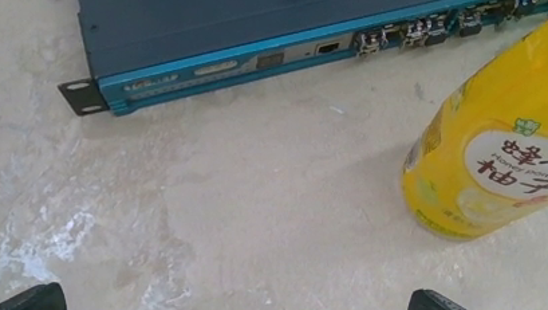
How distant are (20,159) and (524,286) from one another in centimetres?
30.4

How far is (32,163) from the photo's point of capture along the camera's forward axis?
0.338 meters

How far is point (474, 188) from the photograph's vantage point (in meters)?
0.263

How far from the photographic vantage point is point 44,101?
0.350 meters

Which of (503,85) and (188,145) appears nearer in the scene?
(503,85)

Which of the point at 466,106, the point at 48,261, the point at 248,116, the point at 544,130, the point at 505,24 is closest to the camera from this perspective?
the point at 544,130

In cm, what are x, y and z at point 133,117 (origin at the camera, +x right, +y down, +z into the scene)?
(-8.5, -2.2, 34.9)

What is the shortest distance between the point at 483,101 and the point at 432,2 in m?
0.122

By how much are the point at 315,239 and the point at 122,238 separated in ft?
0.364

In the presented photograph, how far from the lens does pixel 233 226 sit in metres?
0.333

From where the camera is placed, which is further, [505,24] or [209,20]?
[505,24]

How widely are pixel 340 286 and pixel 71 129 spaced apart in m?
0.184

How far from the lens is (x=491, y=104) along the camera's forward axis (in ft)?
0.738

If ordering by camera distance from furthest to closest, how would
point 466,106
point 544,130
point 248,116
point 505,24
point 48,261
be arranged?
1. point 505,24
2. point 248,116
3. point 48,261
4. point 466,106
5. point 544,130

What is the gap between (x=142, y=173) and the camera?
339 mm

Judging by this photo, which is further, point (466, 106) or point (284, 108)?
point (284, 108)

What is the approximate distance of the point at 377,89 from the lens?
1.193 feet

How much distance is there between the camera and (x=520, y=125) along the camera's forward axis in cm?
21.4

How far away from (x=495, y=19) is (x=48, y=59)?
0.275 metres

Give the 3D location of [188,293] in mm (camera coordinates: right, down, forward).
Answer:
(-49, 78, 320)

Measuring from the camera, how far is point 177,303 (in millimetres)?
318

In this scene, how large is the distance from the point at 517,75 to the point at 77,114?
0.811 ft

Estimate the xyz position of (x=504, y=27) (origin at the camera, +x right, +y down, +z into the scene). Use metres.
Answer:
(0.147, -0.081, 0.380)
